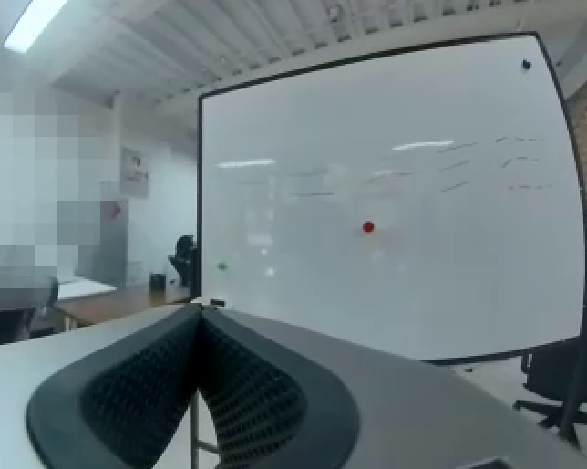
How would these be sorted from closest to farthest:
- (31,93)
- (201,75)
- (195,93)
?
1. (31,93)
2. (201,75)
3. (195,93)

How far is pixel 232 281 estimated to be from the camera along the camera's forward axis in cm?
98.2

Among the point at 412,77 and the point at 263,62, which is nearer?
the point at 412,77

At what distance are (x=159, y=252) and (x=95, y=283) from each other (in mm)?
1854

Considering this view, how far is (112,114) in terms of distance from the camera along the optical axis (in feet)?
10.048

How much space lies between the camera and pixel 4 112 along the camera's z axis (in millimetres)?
1641

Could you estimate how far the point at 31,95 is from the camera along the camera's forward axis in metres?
1.908

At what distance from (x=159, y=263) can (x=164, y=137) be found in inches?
80.56

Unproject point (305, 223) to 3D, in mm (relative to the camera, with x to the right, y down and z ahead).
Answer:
(39, -34, 929)

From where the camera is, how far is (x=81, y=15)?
148.7 centimetres

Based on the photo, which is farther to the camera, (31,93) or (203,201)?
(31,93)

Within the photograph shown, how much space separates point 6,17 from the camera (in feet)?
3.571

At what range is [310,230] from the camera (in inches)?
36.43

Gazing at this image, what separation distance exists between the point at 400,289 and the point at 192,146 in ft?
15.209

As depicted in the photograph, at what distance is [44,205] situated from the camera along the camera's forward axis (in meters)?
2.243

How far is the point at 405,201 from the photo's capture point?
86.9 centimetres

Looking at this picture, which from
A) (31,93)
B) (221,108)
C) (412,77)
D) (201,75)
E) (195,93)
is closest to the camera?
(412,77)

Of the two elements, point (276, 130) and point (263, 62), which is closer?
point (276, 130)

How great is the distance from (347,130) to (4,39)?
11.506 ft

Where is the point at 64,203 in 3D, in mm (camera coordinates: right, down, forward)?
(-2456, -212, 2340)

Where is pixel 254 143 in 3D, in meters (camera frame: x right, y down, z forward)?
(-0.131, -0.324, 0.955)

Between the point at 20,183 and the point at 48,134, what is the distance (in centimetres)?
71.1

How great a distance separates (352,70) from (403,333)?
85.1 centimetres
